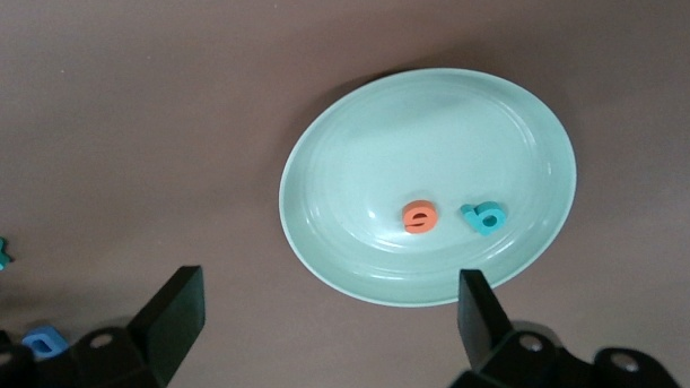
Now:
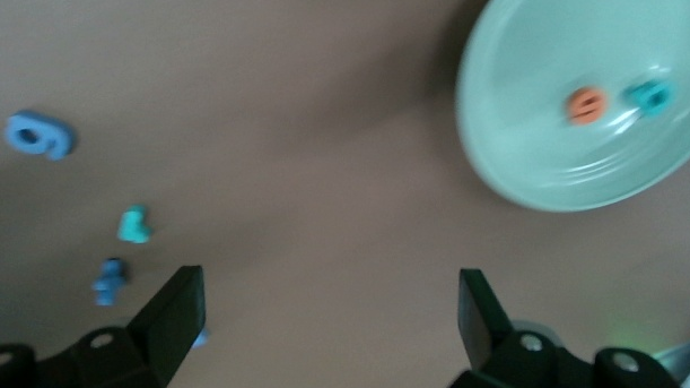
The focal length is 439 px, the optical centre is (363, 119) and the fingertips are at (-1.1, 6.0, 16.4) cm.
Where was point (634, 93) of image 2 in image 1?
[467, 213]
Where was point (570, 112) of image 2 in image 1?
[403, 220]
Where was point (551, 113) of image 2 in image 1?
[385, 216]
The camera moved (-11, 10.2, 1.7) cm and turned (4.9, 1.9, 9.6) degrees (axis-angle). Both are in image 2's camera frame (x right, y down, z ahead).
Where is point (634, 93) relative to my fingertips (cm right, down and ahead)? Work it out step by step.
In image 1: (467, 213)
Lens distortion: small
Without the rotation = (467, 213) rotated by (-4.9, -1.9, -9.6) degrees = (471, 234)
Disparity in x = 471 - 634 = -163 px
Pixels from centre = 471 - 363 = 108 px
Depth = (focal length * move right - pixels from centre * move ahead) / disparity = (439 * (-11) - 108 * 1.7) / (-163) = (-4829 - 183.6) / (-163) = -5012.6 / (-163) = 30.8 cm
Right of the camera ~ 19.2 cm
Down from the camera ~ -1.8 cm
From the fingertips = (right, down, depth) - fingertips = (19.2, -1.8, 30.8) - (-1.1, 6.0, 16.4) = (20.3, -7.8, 14.4) cm
Would closing now pinch that exact spot? no
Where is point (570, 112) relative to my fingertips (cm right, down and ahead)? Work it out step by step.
In image 1: (403, 220)
Lens distortion: small
Without the rotation = (403, 220) rotated by (-4.9, -1.9, -9.6) degrees = (409, 253)
Disparity in x = 409 - 570 = -161 px
Pixels from centre = 409 - 363 = 46 px
Depth = (focal length * move right - pixels from centre * move ahead) / disparity = (439 * (-11) - 46 * 1.7) / (-161) = (-4829 - 78.2) / (-161) = -4907.2 / (-161) = 30.5 cm
Right of the camera = (x - centre x) * depth / focal length = (570 - 363) * 30.5 / 439 = 14.4 cm
Down from the camera = (y - centre y) * depth / focal length = (112 - 119) * 30.5 / 439 = -0.5 cm
From the fingertips = (right, down, depth) - fingertips = (14.4, -0.5, 30.5) - (-1.1, 6.0, 16.4) = (15.5, -6.5, 14.1) cm
Would closing now pinch that exact spot? no
